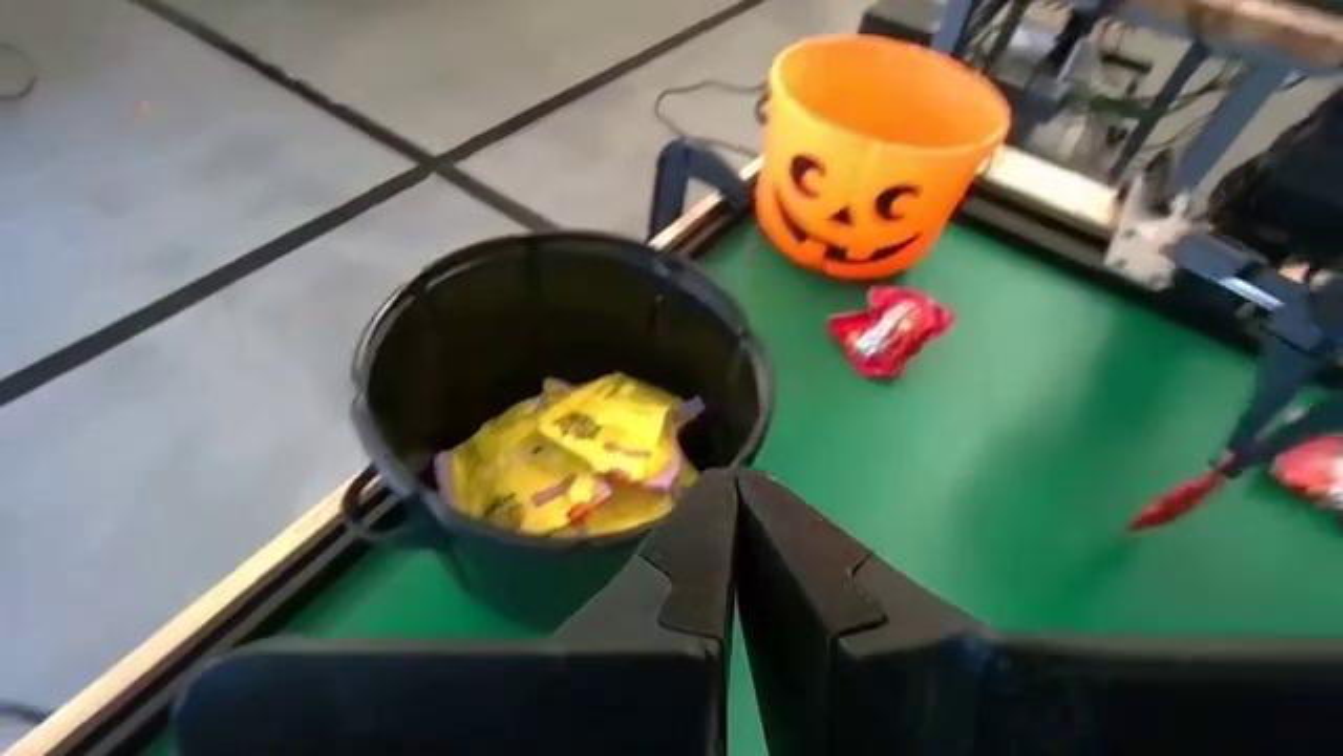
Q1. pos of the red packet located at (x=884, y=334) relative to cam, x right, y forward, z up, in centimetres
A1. (14.8, 48.2, 3.5)

